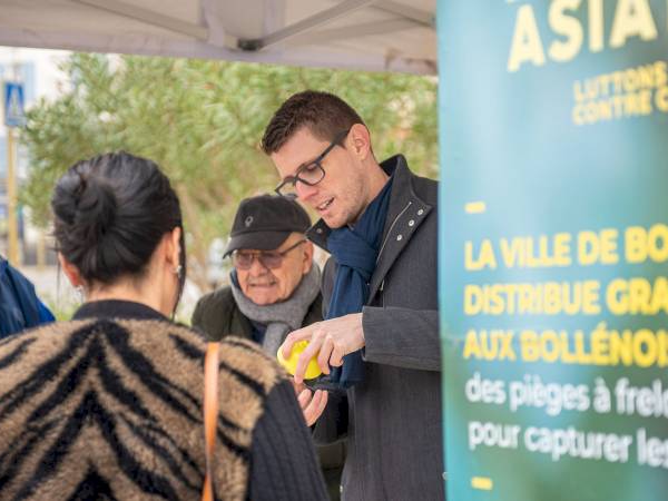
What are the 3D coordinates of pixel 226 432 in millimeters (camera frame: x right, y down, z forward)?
(-185, 313, 1765)

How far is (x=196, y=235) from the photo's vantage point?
10.9 metres

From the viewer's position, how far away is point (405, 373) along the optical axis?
2819mm

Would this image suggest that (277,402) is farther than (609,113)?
Yes

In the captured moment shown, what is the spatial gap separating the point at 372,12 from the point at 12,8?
4.76 ft

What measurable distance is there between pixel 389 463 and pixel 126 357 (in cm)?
121

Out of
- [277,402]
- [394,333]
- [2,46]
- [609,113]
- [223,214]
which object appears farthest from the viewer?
[223,214]

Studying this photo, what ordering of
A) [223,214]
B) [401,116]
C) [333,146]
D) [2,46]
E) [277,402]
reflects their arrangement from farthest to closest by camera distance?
1. [223,214]
2. [401,116]
3. [2,46]
4. [333,146]
5. [277,402]

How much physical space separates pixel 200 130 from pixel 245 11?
552 centimetres

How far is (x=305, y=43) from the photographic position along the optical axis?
4437 mm

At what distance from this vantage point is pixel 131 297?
1883 mm

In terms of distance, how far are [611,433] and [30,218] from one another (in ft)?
32.6

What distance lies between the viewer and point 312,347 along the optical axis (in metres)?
2.46

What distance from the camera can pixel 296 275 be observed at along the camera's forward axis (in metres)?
4.45

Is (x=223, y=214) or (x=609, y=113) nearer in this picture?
(x=609, y=113)

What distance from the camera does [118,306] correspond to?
1864mm

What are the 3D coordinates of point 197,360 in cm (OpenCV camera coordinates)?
(-24, 19, 181)

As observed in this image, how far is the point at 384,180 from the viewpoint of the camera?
3.15 metres

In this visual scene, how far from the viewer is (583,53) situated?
151cm

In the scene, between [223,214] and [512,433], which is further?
[223,214]

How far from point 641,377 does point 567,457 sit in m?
0.18

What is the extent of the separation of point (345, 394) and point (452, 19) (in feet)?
5.43

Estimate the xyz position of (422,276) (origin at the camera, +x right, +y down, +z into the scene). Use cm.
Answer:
(24, 7, 282)
